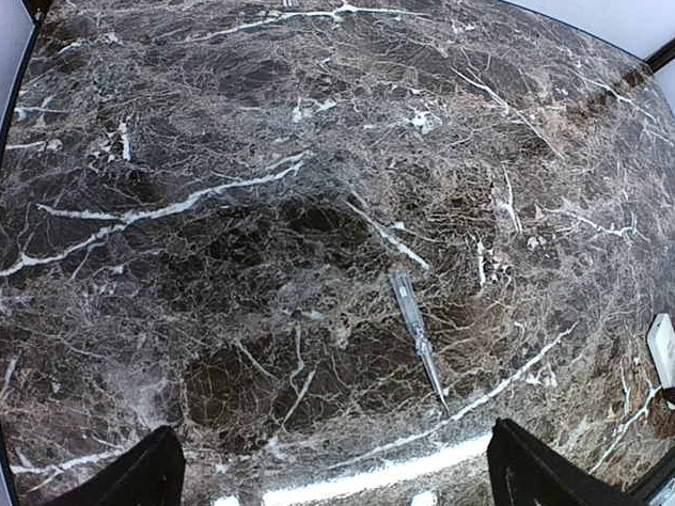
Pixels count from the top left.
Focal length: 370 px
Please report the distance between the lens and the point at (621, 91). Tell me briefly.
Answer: Somewhere near 46.2cm.
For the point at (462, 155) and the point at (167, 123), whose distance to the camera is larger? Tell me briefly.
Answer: The point at (462, 155) is the more distant one.
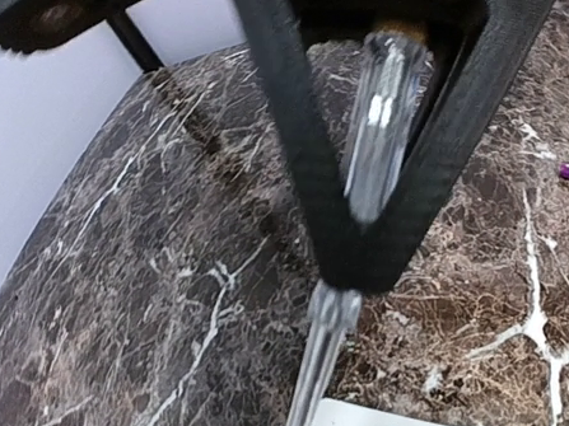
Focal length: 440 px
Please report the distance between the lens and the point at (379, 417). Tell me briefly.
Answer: Somewhere near 20.4cm.
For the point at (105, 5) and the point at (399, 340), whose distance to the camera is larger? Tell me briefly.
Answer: The point at (399, 340) is the more distant one.
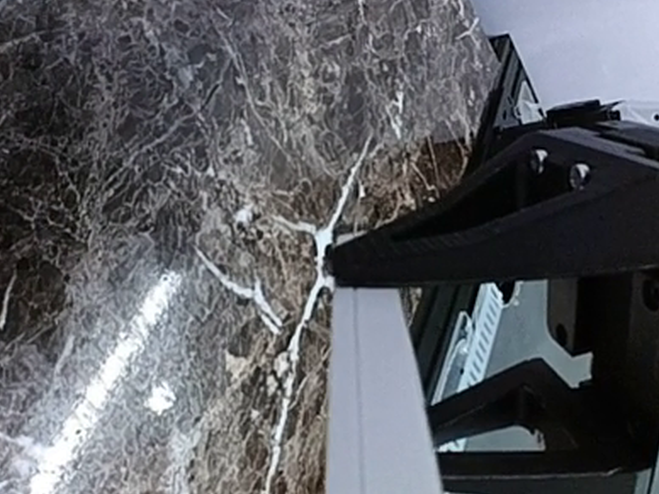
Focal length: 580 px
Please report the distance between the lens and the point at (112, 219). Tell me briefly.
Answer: Somewhere near 24.8cm.
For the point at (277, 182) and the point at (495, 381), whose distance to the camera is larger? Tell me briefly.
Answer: The point at (277, 182) is the more distant one.
